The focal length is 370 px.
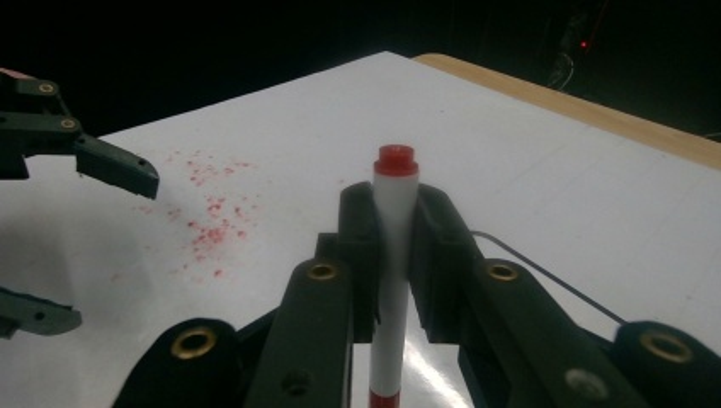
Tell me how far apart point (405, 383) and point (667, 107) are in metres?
1.761

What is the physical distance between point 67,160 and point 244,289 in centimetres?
21.8

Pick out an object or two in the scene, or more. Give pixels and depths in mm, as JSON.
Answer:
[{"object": "white marker", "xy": [395, 181], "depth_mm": 89}]

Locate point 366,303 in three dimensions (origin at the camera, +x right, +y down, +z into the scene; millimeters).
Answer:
(1, 21, 79)

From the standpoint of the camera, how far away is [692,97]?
132.3 cm

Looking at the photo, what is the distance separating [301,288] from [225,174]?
242 millimetres

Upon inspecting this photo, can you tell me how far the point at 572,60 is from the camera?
1.636 meters

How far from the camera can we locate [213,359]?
0.178 ft

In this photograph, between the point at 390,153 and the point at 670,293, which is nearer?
the point at 390,153

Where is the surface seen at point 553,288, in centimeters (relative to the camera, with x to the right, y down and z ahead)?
(10.4, 4.6, 19.8)

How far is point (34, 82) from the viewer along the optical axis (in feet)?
0.581

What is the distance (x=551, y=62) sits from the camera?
1683mm

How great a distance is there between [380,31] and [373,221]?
1.281 m

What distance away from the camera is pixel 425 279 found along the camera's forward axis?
3.15 inches

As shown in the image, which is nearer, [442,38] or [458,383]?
[458,383]

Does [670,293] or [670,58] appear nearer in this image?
[670,293]

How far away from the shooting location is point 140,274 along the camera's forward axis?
0.693 feet

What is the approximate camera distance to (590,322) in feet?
0.598
